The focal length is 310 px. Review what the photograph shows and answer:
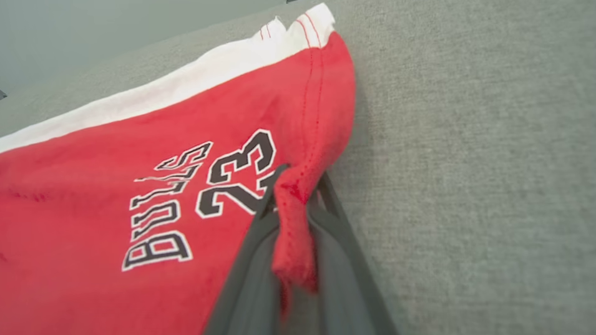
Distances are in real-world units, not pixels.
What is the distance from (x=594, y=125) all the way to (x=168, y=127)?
0.588 ft

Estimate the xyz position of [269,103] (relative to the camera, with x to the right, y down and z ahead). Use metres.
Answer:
(-0.013, -0.028, 0.135)

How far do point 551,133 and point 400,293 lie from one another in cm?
7.4

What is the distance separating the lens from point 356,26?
0.180 meters

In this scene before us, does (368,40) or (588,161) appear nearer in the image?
(588,161)

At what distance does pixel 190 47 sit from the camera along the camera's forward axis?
9.98 inches

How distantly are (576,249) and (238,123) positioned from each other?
12.5 cm

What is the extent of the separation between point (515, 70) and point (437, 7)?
0.220ft

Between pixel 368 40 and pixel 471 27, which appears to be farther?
pixel 368 40

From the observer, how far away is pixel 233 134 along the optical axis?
0.462 ft

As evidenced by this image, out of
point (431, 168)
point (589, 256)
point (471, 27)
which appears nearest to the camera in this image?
point (589, 256)

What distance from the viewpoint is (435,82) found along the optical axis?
13.2cm

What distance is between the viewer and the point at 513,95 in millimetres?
116

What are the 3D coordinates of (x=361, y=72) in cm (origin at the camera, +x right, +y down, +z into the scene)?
(3.2, -4.7, 15.2)

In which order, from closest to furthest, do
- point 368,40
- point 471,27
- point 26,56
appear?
point 471,27
point 368,40
point 26,56

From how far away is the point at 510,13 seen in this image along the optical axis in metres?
0.143

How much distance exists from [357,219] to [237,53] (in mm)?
126

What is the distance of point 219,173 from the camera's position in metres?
0.129

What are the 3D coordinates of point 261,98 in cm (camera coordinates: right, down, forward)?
(-1.7, -3.2, 14.0)

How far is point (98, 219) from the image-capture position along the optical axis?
13.8 centimetres

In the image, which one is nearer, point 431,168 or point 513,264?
point 513,264

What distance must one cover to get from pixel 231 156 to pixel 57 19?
81.0 centimetres

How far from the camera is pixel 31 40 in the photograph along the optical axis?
0.711m
